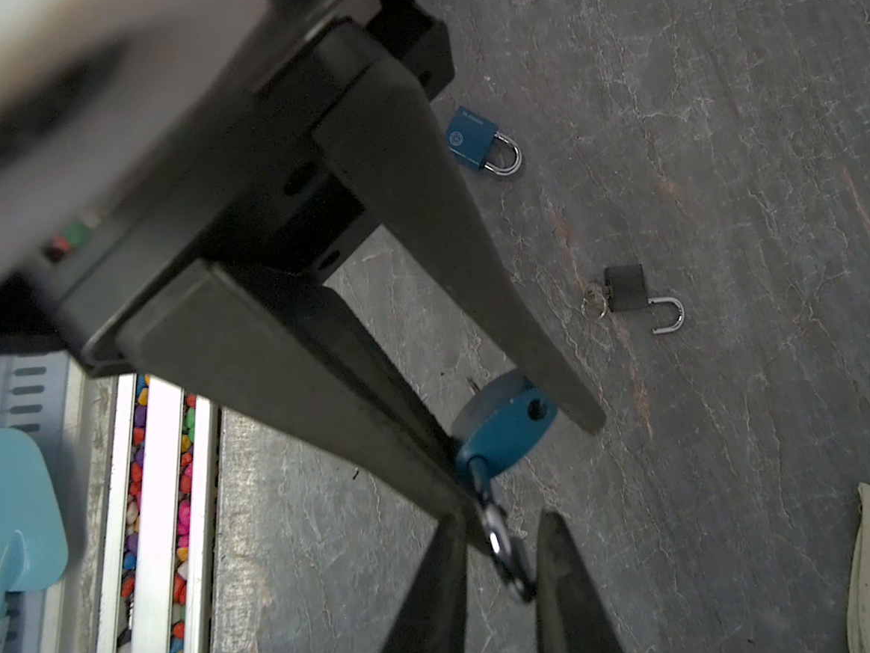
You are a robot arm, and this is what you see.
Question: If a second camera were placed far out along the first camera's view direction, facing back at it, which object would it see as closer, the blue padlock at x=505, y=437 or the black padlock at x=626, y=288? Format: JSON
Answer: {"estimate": "the black padlock"}

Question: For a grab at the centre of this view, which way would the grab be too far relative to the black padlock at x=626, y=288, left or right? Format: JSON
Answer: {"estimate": "left"}

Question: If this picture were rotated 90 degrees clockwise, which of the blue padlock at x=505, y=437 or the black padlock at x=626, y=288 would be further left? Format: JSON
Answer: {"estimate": "the blue padlock"}

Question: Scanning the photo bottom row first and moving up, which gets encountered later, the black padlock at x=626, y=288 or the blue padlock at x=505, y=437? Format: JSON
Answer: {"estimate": "the black padlock"}

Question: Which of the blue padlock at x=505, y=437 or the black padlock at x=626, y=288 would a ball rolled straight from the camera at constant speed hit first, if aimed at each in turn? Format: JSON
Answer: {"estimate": "the blue padlock"}

